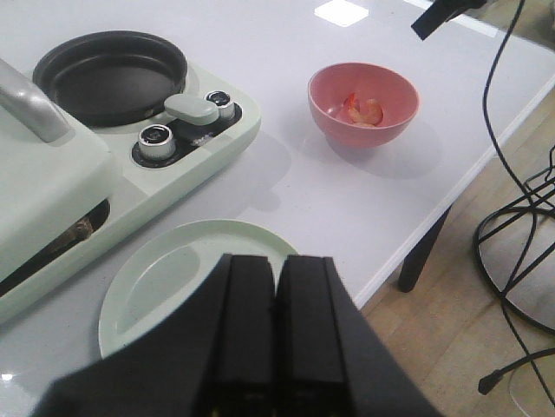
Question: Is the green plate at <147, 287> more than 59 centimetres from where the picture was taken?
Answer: No.

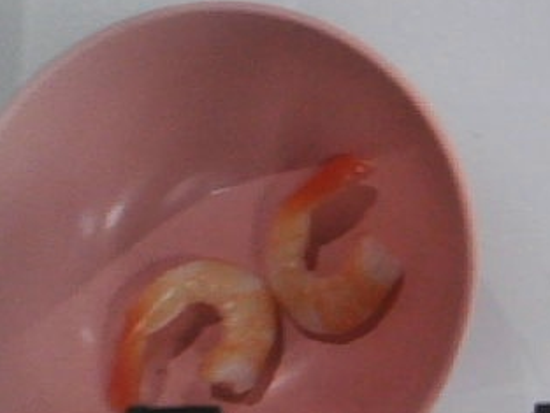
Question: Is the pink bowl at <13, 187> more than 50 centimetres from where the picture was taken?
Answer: No.

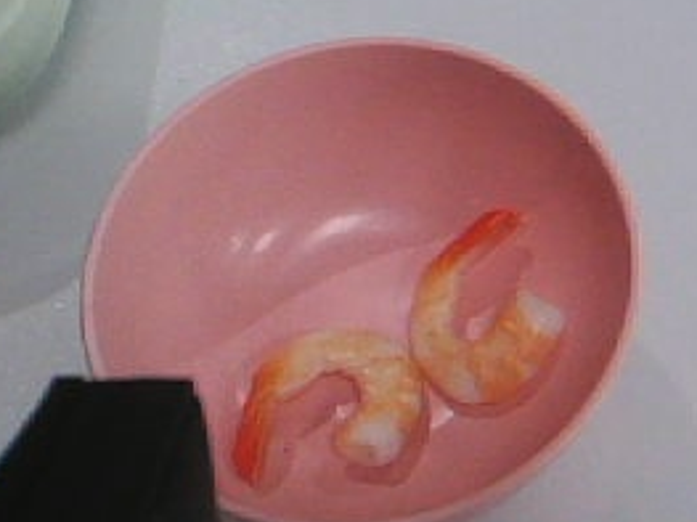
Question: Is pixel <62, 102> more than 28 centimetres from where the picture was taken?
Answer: Yes.

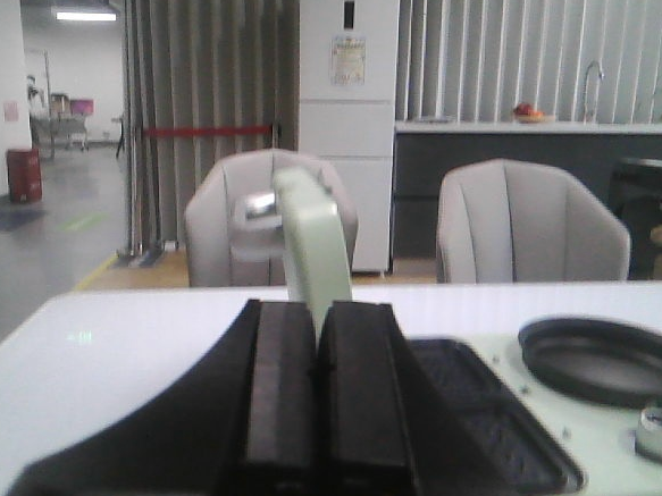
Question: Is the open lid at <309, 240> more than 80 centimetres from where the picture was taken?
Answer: No.

